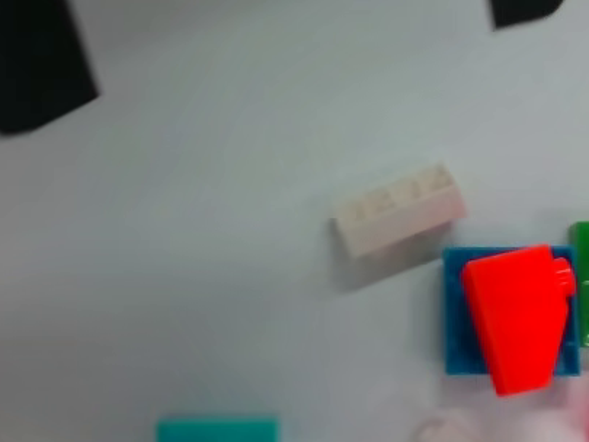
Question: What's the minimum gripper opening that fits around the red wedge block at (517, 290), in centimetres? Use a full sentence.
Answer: From the image, the width of the red wedge block at (517, 290) is estimated at 2.1 centimetres.

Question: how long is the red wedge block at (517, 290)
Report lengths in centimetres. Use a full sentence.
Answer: The maximum extent of the red wedge block at (517, 290) is roughly 3.1 centimetres.

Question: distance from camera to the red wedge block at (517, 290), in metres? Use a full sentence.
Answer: From the lens, the red wedge block at (517, 290) is about 0.206 metres away.

